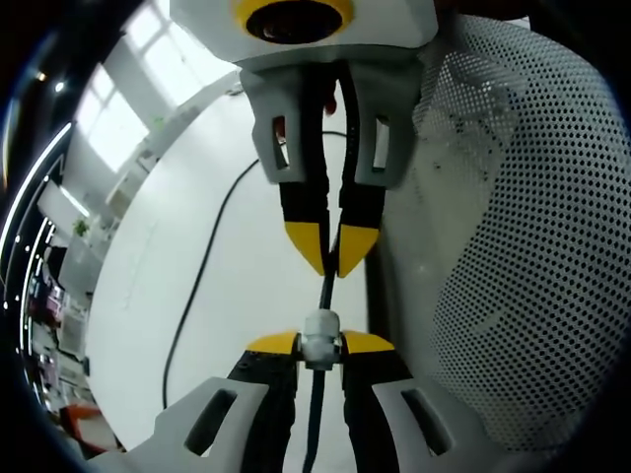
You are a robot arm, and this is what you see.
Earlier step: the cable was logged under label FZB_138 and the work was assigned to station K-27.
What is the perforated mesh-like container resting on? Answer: a white table
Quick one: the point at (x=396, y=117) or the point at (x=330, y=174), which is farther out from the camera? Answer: the point at (x=330, y=174)
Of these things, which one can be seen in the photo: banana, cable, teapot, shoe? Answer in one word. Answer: cable
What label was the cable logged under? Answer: FZB_138
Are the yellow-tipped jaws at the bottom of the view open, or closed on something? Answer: closed on something
